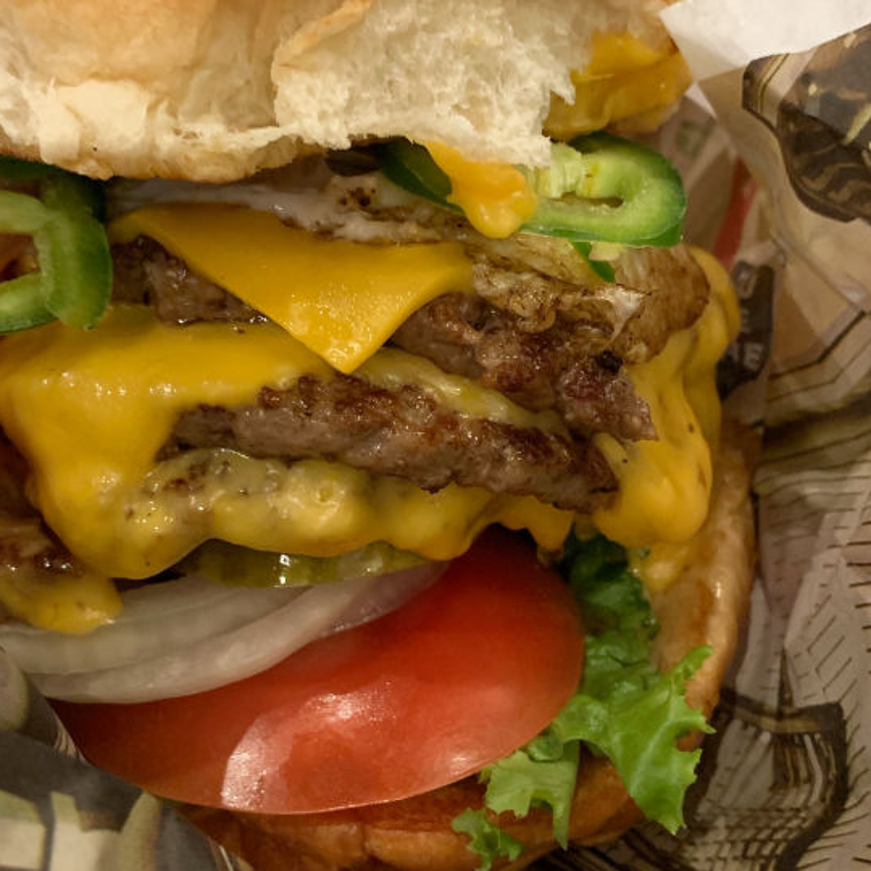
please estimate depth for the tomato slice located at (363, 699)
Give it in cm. 21.9 centimetres.
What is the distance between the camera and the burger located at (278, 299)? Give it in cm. 20.7 centimetres.
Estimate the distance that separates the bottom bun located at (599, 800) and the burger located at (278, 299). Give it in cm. 7.4 centimetres.
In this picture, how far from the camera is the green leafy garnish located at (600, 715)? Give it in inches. 8.7 inches.
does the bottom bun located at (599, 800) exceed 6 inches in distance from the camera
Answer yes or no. Yes.
